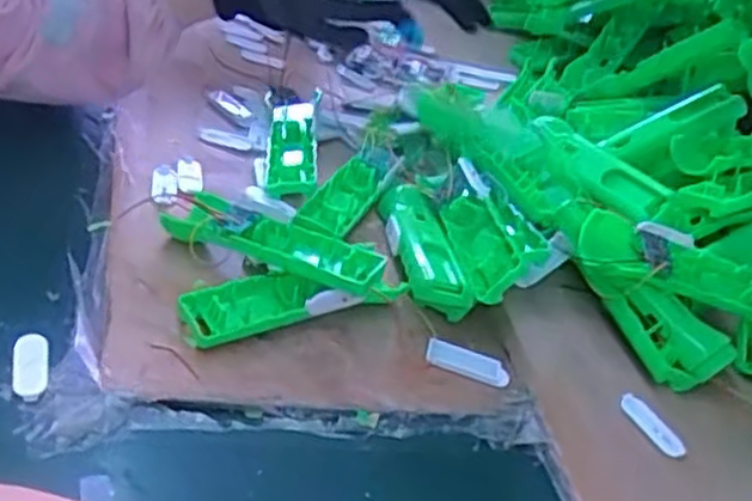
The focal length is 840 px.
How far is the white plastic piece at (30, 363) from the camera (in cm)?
50.8
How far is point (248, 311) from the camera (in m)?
0.554
